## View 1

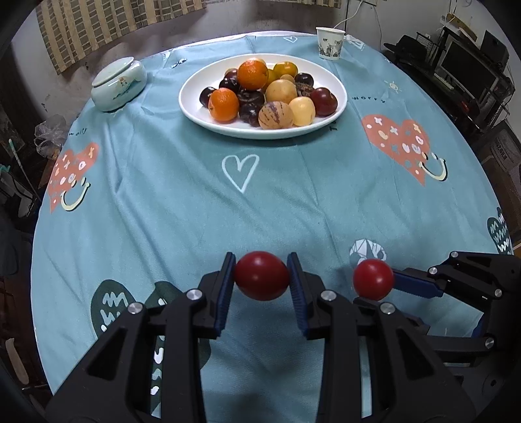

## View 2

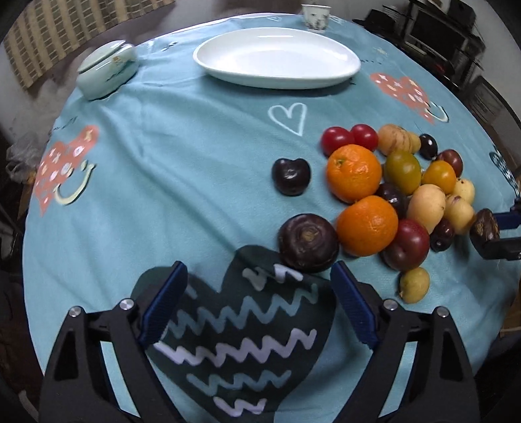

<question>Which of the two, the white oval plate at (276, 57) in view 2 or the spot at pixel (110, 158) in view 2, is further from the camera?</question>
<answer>the white oval plate at (276, 57) in view 2</answer>
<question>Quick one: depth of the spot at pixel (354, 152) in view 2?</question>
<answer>13.9 cm</answer>
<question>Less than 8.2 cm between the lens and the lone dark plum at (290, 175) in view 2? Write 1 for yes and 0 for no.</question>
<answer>0</answer>
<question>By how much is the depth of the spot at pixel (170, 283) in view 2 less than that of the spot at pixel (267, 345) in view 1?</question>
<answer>5.2 cm</answer>
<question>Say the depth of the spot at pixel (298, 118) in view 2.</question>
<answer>19.7 cm</answer>
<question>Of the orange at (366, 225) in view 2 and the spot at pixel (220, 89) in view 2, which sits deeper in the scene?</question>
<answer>the spot at pixel (220, 89) in view 2</answer>
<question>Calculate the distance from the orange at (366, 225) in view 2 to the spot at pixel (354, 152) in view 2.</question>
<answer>5.9 cm</answer>
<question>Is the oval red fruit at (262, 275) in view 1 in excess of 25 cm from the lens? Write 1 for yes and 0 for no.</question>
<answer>0</answer>
